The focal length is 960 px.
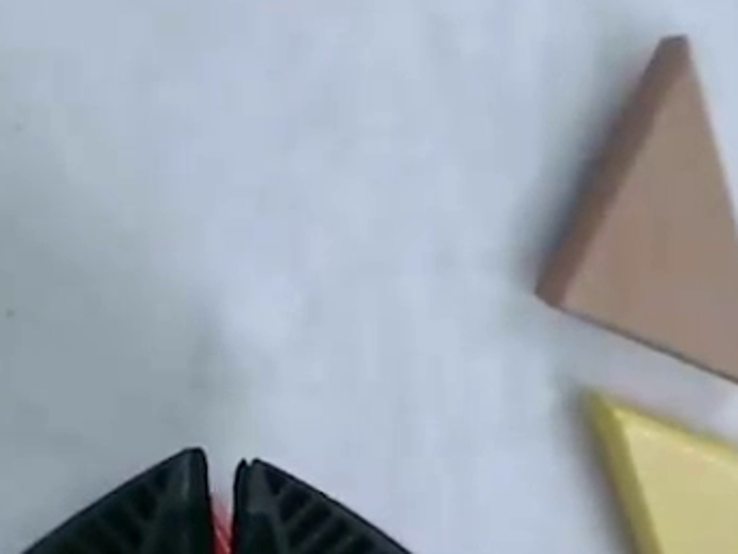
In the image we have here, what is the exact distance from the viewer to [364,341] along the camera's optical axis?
13.0 centimetres

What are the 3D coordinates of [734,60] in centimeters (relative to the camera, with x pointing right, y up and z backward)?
(4.5, 2.6, -12.7)

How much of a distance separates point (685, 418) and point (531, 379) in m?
0.022

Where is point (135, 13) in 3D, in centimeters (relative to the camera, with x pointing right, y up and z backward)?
(-2.8, 3.2, -11.9)

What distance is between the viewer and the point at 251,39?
0.396 feet

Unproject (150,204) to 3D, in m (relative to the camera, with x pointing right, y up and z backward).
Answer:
(-0.028, 0.009, -0.123)

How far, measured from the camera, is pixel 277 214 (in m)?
0.125

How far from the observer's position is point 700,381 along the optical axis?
0.443 feet

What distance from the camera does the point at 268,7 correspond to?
120 mm

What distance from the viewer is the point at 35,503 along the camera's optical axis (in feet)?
0.425

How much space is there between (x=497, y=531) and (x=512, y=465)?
1.0cm

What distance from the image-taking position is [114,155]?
12.2 cm

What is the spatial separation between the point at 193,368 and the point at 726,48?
3.08 inches

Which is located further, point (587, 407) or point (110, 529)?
point (587, 407)

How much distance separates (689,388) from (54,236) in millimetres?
87

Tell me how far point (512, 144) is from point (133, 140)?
4.8 centimetres

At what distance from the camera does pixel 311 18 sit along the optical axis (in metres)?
0.121

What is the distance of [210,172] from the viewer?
0.123 m

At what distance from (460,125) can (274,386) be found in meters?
0.042

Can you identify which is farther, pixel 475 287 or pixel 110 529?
pixel 475 287
